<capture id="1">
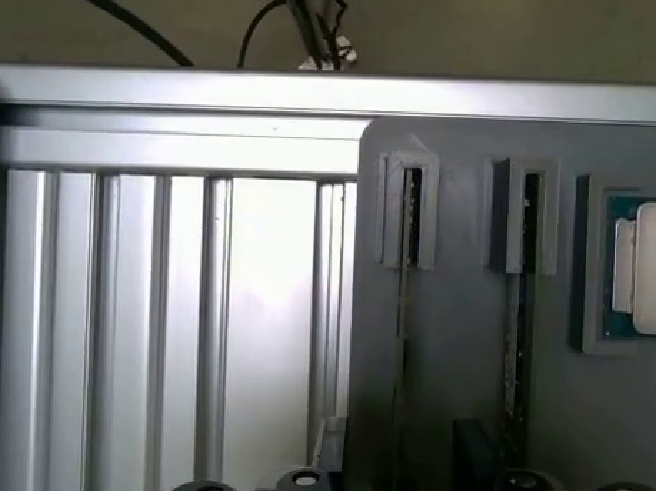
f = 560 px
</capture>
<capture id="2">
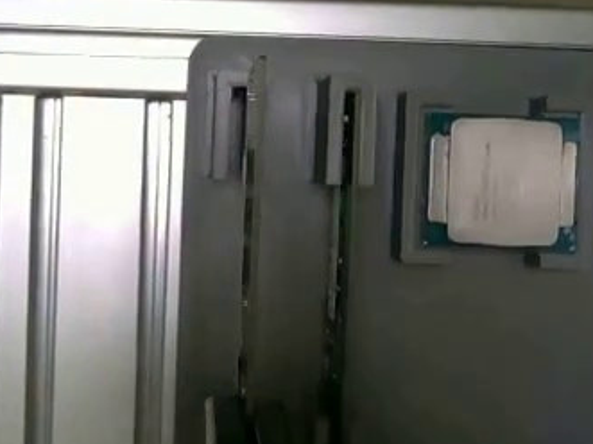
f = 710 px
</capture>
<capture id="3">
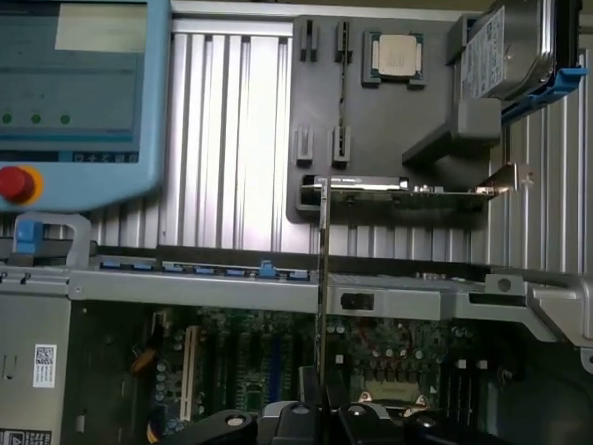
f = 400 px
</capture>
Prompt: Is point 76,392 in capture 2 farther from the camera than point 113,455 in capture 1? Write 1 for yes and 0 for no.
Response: 1

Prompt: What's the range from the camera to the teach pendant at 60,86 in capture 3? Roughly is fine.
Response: 0.38 m.

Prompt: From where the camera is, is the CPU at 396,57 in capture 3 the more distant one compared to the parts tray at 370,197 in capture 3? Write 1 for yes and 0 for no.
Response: 1

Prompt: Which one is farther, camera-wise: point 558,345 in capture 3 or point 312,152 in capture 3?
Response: Point 312,152 in capture 3.

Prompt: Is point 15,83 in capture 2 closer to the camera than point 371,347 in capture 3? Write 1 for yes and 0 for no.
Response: 1

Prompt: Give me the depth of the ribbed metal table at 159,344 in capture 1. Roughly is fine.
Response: 0.21 m.

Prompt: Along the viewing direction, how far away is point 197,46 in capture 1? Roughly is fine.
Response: 1.05 m.

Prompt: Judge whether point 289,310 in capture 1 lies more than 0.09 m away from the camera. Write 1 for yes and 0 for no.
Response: 1

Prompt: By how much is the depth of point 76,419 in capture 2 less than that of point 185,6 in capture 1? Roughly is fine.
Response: 0.80 m.

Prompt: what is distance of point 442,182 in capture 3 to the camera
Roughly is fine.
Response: 0.41 m.

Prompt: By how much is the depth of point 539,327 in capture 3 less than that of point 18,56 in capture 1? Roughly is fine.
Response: 0.82 m.

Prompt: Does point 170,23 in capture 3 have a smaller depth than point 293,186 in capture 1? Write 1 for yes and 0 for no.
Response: 0

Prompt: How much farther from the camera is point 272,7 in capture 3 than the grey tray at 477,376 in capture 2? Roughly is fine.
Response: 0.16 m.

